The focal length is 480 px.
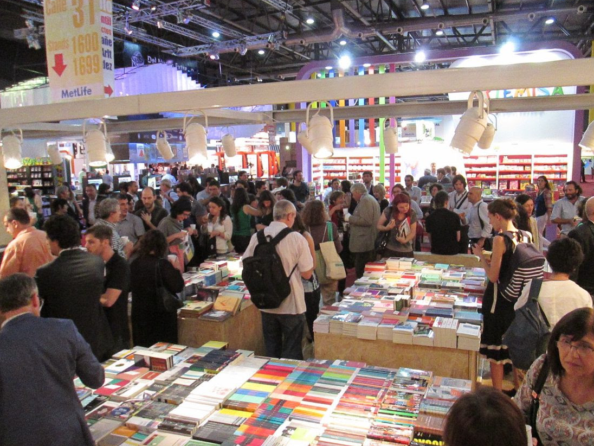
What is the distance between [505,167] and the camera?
14.9 m

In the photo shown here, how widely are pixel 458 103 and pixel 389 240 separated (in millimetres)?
1864

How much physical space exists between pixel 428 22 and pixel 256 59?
8826mm

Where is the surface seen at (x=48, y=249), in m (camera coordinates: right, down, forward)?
(-2.33, 0.25, 4.54)

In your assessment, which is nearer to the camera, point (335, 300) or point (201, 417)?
point (201, 417)

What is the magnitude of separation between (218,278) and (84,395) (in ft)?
7.10

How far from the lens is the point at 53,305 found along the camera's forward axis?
127 inches

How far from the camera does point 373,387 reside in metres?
2.74

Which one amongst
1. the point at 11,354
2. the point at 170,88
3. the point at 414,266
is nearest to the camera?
the point at 11,354

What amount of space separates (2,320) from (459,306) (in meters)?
3.86

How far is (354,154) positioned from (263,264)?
12856mm

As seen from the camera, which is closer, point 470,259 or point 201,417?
point 201,417

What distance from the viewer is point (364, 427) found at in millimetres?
2342

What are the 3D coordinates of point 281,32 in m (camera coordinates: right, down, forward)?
(-0.40, -4.94, 12.57)

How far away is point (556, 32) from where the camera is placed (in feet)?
50.6

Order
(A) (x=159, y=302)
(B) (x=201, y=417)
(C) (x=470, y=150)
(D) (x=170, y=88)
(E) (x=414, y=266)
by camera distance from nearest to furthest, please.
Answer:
(B) (x=201, y=417) → (C) (x=470, y=150) → (A) (x=159, y=302) → (E) (x=414, y=266) → (D) (x=170, y=88)

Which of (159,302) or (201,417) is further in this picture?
(159,302)

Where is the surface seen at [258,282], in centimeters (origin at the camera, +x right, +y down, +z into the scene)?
(-29, 45, 364)

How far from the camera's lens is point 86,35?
4.30 metres

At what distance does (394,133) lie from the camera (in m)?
4.99

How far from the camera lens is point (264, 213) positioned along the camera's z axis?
5.79 meters

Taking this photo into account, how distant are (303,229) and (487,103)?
75.7 inches

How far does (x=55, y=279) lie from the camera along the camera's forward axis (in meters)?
3.19
